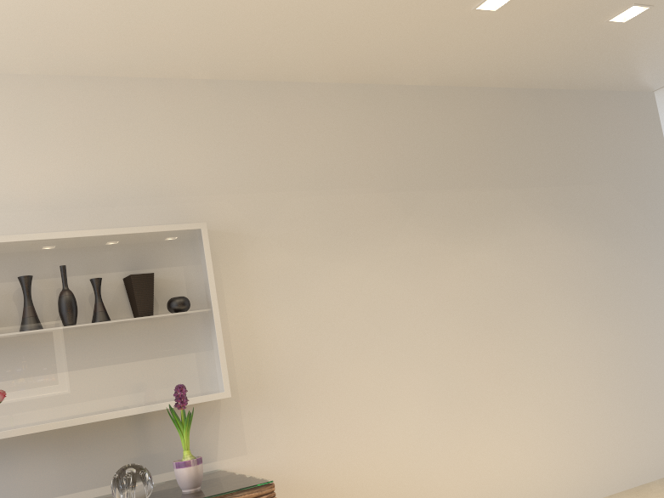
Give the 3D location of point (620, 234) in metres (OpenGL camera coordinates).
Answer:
(2.14, 0.11, -5.57)

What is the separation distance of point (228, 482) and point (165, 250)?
1.21 metres

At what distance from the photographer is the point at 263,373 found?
13.6 ft

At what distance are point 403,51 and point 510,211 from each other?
1.42m

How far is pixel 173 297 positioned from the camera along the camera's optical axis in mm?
3836

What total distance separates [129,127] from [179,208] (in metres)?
0.50

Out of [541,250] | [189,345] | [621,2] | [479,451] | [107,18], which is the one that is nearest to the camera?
[107,18]

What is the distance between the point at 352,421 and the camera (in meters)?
4.32

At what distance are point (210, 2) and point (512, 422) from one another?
10.3 feet

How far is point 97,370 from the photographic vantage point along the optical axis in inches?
142

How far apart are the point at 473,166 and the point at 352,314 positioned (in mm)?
1400

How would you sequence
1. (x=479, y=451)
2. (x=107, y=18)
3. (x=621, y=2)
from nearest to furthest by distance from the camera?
1. (x=107, y=18)
2. (x=621, y=2)
3. (x=479, y=451)

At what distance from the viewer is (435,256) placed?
480 cm

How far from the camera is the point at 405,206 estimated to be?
4.77 metres

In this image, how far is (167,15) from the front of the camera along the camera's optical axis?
3515 millimetres

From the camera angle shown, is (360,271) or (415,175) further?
(415,175)

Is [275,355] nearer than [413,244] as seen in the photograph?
Yes

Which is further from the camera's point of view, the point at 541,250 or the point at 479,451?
the point at 541,250

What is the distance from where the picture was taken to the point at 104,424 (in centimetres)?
373

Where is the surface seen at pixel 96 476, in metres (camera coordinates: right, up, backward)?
(-1.15, -1.11, -3.67)

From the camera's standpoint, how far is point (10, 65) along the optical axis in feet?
12.4

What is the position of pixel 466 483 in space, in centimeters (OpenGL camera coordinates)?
(82, -144, -458)

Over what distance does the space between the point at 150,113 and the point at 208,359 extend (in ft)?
4.55
